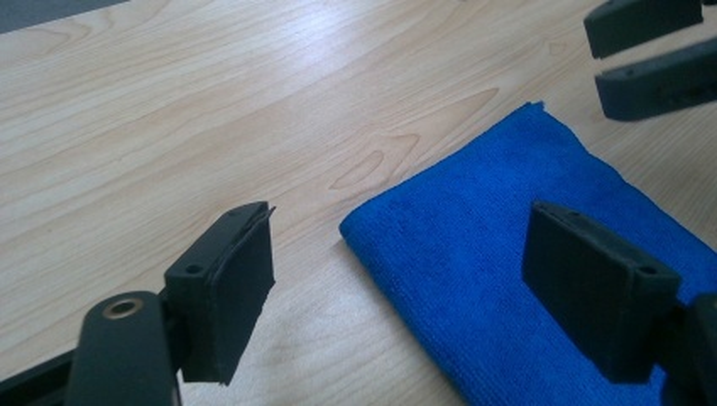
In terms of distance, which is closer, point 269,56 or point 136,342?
point 136,342

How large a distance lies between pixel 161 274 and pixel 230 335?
0.321ft

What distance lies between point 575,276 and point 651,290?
16 mm

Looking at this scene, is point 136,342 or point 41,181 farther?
point 41,181

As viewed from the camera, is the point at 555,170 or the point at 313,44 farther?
the point at 313,44

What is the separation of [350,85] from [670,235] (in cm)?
18.8

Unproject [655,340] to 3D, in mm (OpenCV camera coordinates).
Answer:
(56, 26, 68)

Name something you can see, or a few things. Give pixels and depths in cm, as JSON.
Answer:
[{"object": "cloth", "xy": [474, 254], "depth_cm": 16.8}]

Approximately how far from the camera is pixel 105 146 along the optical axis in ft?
0.595

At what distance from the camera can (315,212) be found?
0.580 ft

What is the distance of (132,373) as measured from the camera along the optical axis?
5.0 cm

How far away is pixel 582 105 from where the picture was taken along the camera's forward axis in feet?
0.783

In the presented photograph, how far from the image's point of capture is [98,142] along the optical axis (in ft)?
0.597

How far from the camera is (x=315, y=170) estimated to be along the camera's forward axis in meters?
0.189

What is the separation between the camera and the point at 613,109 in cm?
14.6

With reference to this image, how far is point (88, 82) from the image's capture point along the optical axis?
20.0 cm

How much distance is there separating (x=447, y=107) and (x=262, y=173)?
0.384ft

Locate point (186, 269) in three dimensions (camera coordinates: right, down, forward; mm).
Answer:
(-32, 12, 68)
